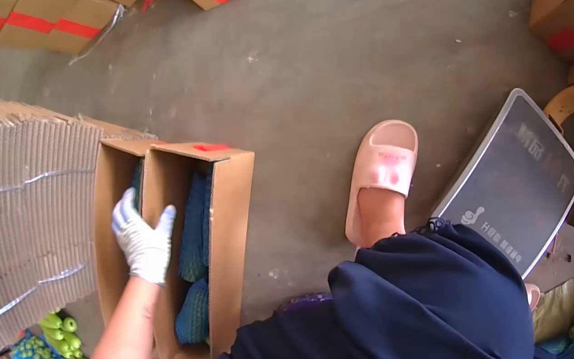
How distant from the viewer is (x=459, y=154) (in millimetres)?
493

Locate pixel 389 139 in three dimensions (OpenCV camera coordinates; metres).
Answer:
(0.190, -0.073, 0.491)

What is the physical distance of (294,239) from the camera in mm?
603

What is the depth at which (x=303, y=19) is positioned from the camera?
20.70 inches

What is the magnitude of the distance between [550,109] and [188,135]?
81.9 centimetres

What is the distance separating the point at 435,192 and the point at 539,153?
24.1cm

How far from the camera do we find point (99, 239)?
1.640 ft

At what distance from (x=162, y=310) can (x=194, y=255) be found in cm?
14.6

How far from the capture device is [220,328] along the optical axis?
0.464 meters

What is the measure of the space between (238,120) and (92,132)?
31.4 centimetres

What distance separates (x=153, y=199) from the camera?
455 millimetres

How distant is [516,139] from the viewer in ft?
1.259

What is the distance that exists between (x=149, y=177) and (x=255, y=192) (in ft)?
0.808

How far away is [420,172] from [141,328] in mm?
560

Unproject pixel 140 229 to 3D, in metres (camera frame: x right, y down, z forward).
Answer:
(-0.229, 0.079, 0.391)

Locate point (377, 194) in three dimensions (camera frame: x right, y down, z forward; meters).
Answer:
(0.163, 0.027, 0.489)

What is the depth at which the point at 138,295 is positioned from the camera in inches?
13.05

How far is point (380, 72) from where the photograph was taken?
0.512 metres
